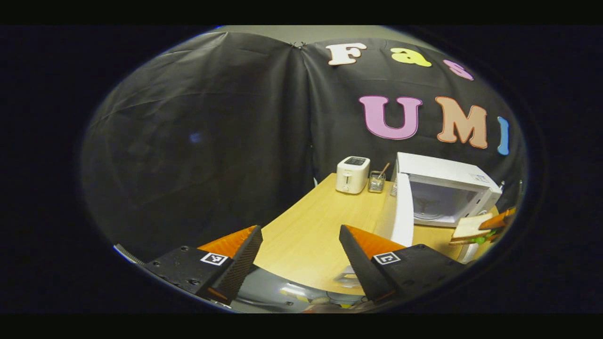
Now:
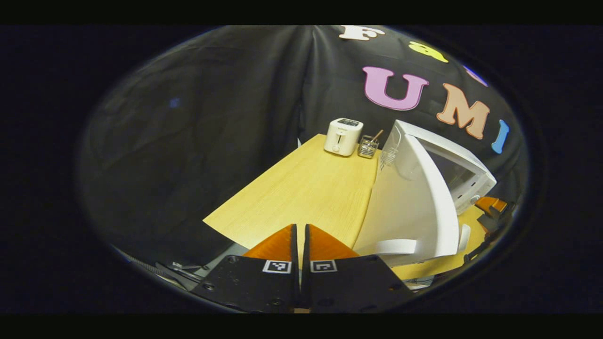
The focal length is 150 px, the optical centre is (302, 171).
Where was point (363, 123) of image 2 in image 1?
[370, 158]
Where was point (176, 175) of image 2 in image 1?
[206, 216]
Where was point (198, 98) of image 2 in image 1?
[218, 152]
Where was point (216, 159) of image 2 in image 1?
[240, 203]
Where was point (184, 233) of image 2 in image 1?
hidden
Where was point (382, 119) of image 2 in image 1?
[388, 151]
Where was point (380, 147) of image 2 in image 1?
[388, 179]
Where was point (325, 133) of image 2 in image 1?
[335, 173]
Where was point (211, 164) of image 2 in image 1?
[236, 207]
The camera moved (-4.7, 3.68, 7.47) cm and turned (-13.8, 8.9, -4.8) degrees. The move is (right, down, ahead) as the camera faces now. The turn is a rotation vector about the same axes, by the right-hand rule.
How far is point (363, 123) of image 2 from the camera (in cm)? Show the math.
Same point in image 1: (370, 158)
Lens distortion: too large to triangulate
Depth ≈ 70.1 cm
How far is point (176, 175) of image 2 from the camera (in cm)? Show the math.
Same point in image 1: (206, 216)
Lens distortion: too large to triangulate
Depth ≈ 35.0 cm
